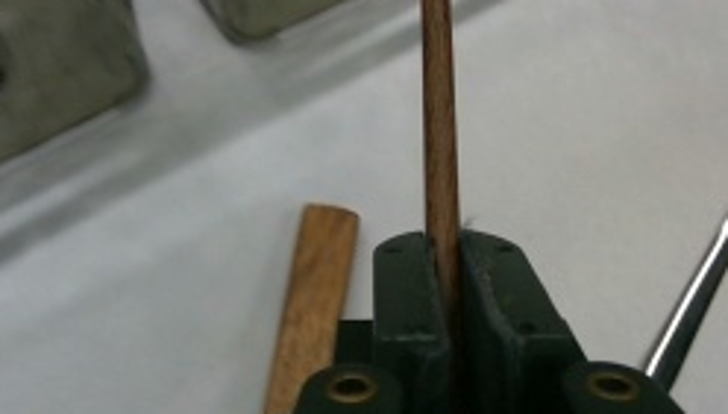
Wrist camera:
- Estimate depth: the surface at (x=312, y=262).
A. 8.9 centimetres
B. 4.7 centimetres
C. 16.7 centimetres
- C.
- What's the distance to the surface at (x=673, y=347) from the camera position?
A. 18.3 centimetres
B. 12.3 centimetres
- A.
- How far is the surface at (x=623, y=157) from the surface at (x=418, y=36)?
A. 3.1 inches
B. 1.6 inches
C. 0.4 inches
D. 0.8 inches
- A.
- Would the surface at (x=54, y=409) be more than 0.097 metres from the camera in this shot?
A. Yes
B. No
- A.
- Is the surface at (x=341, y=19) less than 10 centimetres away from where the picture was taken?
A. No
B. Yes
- A.
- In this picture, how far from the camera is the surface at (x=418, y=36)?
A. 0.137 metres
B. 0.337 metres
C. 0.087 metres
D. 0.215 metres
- D.
